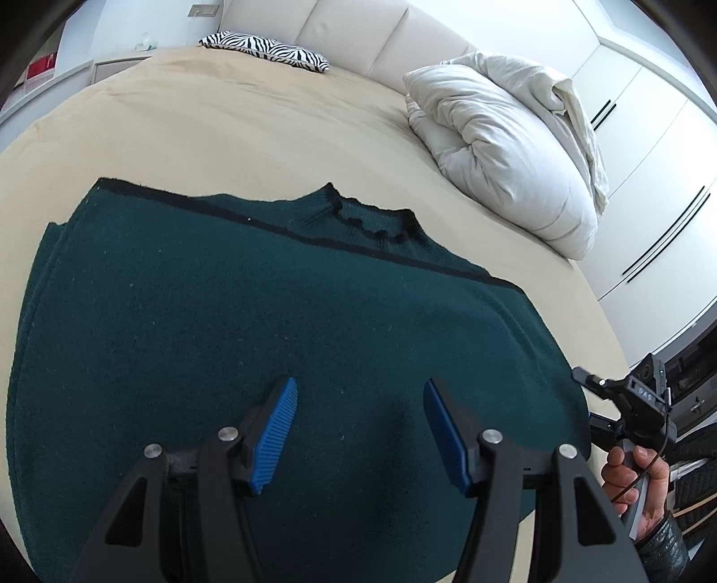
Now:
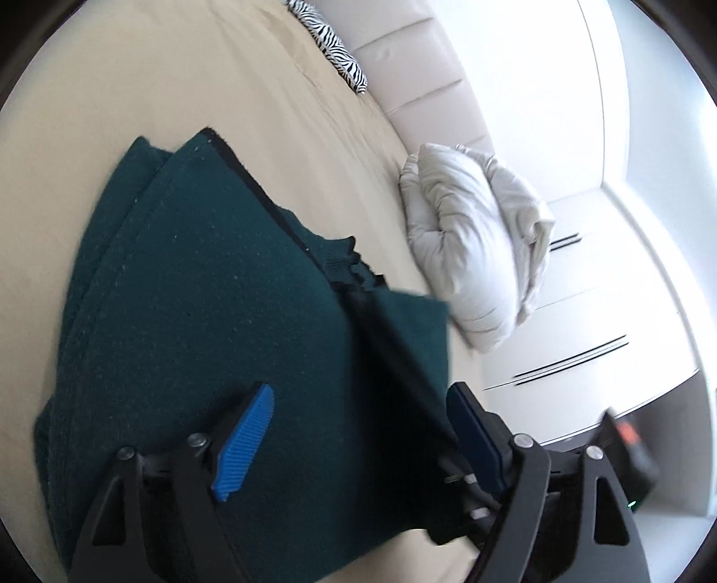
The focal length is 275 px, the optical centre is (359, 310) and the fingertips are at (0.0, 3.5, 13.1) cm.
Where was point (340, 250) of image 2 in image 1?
[315, 203]
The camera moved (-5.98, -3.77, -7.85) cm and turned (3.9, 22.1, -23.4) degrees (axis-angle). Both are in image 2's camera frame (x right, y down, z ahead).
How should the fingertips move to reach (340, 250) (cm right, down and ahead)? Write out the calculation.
In image 1: (315, 203)
Lens distortion: small
Without the rotation = (315, 203) rotated by (-3.9, -22.1, 23.4) degrees = (249, 181)
Disparity in x = 249 − 340 = -91 px
Pixels from centre = 249 − 359 = -110 px
Depth = (focal length × move right − pixels from centre × move ahead) / disparity = (275 × (-5.98) − (-110) × (-7.85)) / (-91) = (-1644.5 − 863.5) / (-91) = -2508 / (-91) = 27.6 cm
Right of the camera = (x − centre x) × depth / focal length = (340 − 359) × 27.6 / 275 = -1.9 cm
Down from the camera = (y − centre y) × depth / focal length = (250 − 310) × 27.6 / 275 = -6.0 cm
Offset = (right, down, depth) − fingertips = (-1.9, -6.0, 27.6) − (0.0, 3.5, 13.1) = (-1.9, -9.5, 14.5) cm
Between the fingers? no
